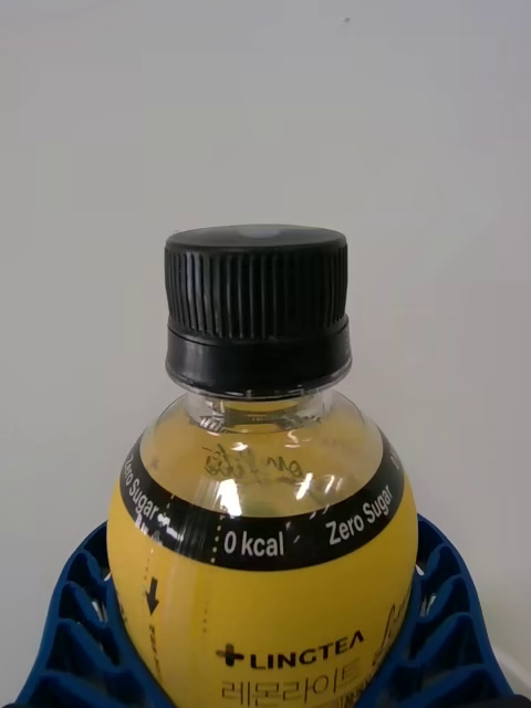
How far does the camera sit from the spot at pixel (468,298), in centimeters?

23.5 centimeters.

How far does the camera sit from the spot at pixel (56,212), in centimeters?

23.5 centimeters.

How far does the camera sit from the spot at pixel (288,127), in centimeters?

22.7 centimeters.

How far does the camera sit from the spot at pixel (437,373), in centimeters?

24.2 centimeters.

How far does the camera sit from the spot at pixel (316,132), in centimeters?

22.7 centimeters.

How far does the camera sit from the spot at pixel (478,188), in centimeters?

22.7 centimeters.

